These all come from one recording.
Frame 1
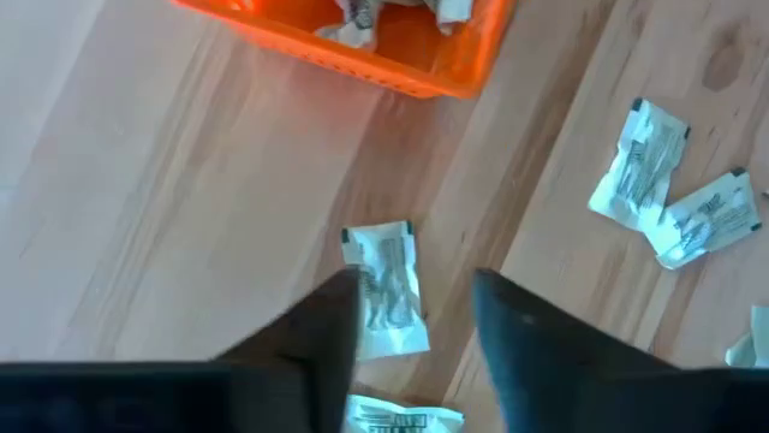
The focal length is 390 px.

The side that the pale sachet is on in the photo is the right.
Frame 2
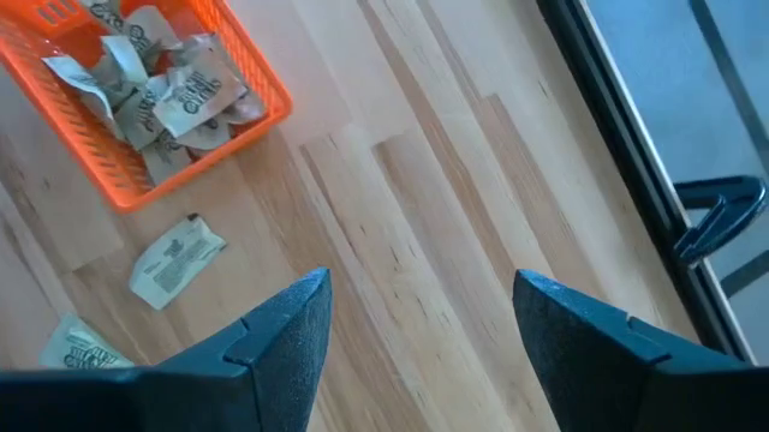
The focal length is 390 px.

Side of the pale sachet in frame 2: left.
